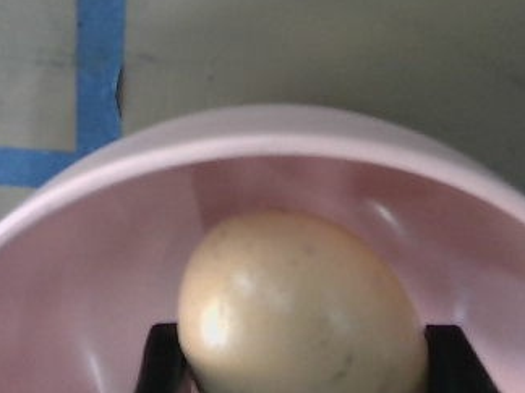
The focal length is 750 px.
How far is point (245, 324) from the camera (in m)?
0.130
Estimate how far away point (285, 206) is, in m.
0.168
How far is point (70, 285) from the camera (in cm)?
15.9
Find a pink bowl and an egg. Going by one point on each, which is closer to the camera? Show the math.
Pink bowl: at (28, 333), depth ≈ 15.3 cm
Egg: at (302, 338), depth ≈ 12.8 cm
Compare the depths: 12.8 < 15.3
Closer to the camera: egg
